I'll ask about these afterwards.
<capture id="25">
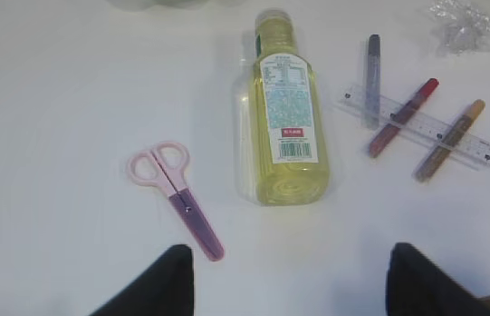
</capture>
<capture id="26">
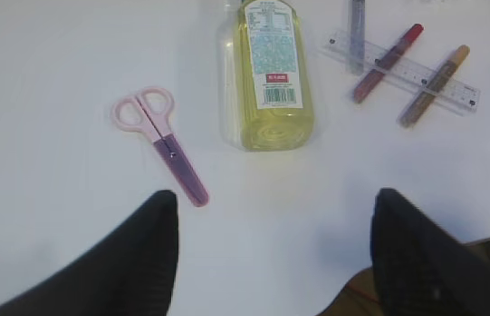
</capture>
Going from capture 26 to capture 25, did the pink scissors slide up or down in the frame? Down
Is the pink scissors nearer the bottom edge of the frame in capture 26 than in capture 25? No
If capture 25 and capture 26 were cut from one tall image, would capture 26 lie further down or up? Down
